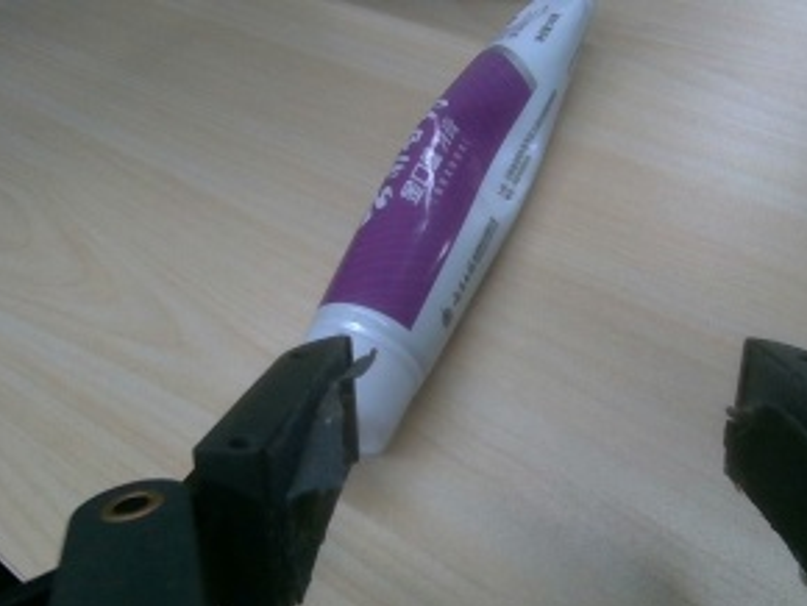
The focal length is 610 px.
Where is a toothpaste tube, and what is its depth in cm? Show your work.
Location: (454, 187)
Edges: (388, 177), (502, 241)
Apparent size = sqrt((502 - 388)^2 + (241 - 177)^2) = 131 px
Real size: about 3.5 cm
Distance = focal length * real size / apparent size = 610 * 3.5 / 131 = 16.3 cm
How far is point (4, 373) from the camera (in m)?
0.167
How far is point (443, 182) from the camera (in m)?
0.161
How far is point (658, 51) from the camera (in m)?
0.235
